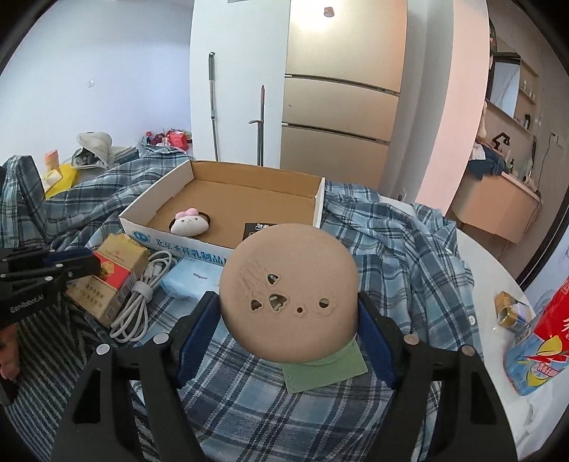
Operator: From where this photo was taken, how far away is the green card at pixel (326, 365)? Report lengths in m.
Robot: The camera is 0.154 m from the green card at pixel (326, 365).
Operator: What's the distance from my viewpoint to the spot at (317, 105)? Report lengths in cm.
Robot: About 84.9 cm from the camera.
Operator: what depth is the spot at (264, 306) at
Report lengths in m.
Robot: 0.107 m.
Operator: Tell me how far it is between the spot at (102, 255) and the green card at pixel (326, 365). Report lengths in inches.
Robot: I get 9.6 in.
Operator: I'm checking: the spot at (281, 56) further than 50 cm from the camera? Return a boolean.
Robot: True
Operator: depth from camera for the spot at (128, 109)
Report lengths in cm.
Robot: It's 186.6 cm away.
